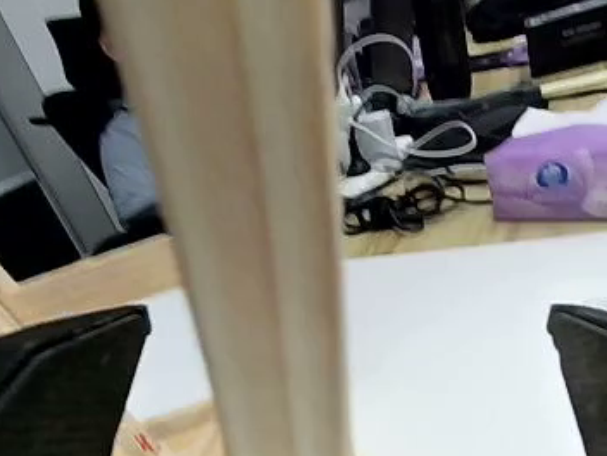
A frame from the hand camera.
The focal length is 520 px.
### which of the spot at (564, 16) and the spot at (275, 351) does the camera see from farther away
The spot at (564, 16)

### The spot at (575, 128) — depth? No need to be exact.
18in

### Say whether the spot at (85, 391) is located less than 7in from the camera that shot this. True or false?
True

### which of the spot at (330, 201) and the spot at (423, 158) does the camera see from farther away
The spot at (423, 158)

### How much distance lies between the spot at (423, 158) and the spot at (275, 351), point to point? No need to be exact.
24in

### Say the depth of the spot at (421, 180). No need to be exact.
24in

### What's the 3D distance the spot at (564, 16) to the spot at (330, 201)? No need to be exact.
42in

